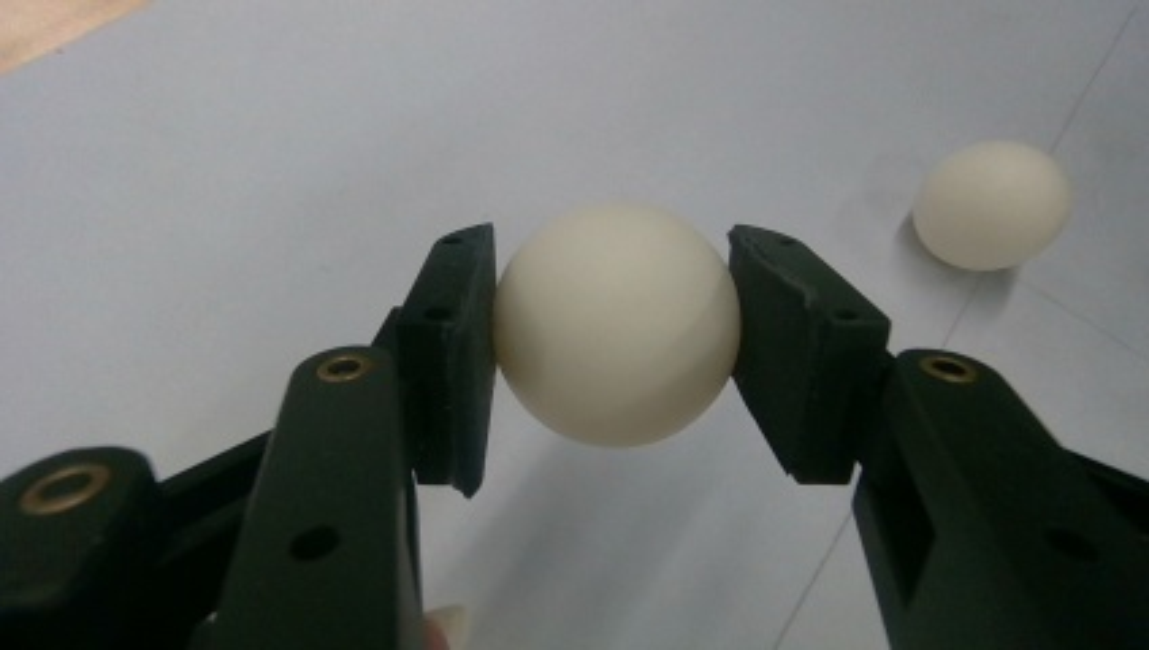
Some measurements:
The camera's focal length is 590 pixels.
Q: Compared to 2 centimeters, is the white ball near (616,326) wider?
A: Yes.
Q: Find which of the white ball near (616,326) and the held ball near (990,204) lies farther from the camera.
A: The held ball.
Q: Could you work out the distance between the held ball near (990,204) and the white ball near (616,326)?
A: Roughly 142 millimeters.
